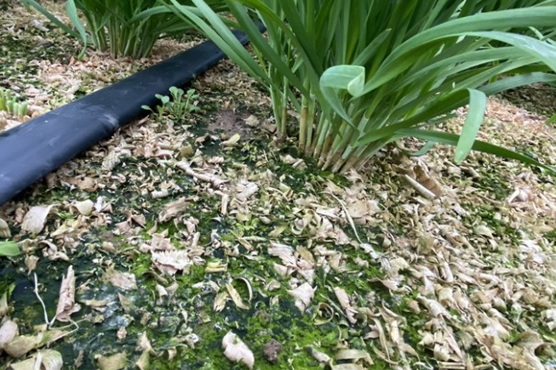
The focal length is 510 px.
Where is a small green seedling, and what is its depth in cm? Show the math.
Pixel: (175, 104)
Edge pixels: (144, 110), (198, 99)
Size in the image = √((198 - 144)² + (110 - 99)²) = 55 px
Real size ≈ 4.5 cm
Distance = focal length × real size / size in the image = 510 × 4.5 / 55 = 41.7 cm
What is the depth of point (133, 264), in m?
0.282
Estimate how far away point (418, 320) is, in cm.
28.9
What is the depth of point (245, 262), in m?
0.297
